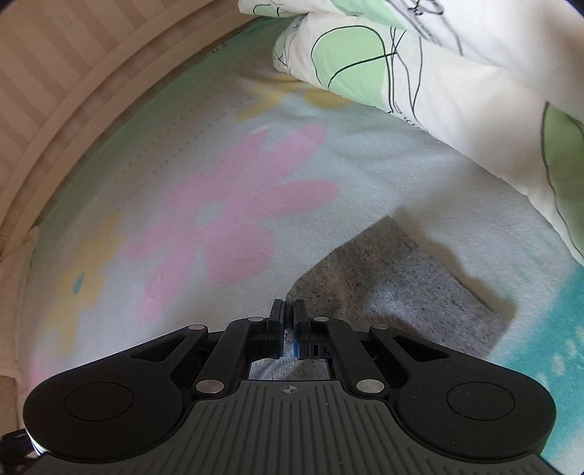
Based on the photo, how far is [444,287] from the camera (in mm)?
173

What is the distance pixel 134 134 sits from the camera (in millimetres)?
650

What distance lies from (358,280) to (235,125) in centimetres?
33.7

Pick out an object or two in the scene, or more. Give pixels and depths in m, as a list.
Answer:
- pants (398, 292): 0.186 m

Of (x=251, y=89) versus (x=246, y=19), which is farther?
(x=246, y=19)

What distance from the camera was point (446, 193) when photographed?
208 mm

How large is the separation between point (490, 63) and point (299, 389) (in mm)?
234

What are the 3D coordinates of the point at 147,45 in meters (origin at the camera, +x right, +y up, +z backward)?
(-0.505, 0.708, -0.666)

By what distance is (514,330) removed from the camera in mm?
135

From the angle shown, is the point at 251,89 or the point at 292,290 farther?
the point at 251,89

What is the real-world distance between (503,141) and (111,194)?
69.9 cm

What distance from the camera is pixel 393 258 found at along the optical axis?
0.658 ft

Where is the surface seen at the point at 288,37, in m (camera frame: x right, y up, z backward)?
(-0.003, 0.355, -0.365)

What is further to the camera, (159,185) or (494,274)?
(159,185)

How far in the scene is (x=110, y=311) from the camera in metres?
0.332

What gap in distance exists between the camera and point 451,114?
194mm

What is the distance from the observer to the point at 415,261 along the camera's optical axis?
0.191 m

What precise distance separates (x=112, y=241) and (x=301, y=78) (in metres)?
0.437
